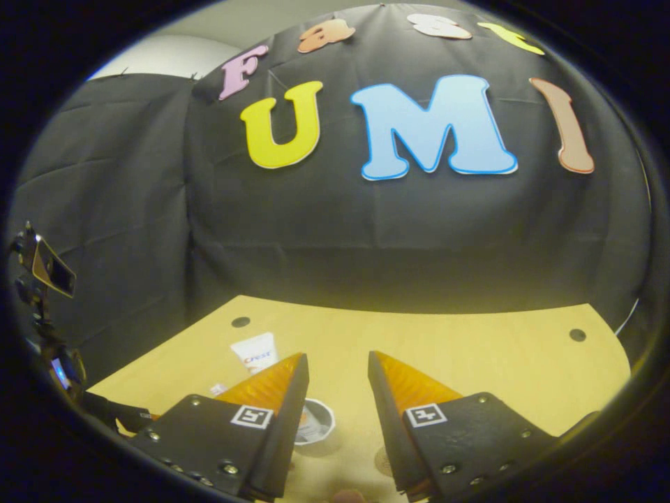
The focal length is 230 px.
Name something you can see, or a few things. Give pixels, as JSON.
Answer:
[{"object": "mount", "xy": [50, 267]}, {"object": "cup", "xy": [317, 421]}]

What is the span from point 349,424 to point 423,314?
358mm

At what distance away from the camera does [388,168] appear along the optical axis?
47.1 cm

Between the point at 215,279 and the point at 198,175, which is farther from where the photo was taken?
the point at 215,279

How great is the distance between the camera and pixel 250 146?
617 mm

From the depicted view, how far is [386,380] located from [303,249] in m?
0.55

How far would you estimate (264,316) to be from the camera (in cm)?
56.6

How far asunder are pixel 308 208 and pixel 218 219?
0.40 metres

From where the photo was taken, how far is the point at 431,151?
1.332 ft

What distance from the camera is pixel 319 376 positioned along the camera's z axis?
337mm

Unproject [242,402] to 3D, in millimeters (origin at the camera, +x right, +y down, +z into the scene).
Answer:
(-45, 80, 76)

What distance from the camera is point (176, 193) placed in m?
0.75

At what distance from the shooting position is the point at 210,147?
26.90 inches

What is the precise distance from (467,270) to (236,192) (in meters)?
0.73

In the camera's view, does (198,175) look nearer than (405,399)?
No

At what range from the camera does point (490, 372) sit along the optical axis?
10.20 inches

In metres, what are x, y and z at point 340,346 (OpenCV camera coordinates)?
(0.011, 0.221, 0.421)
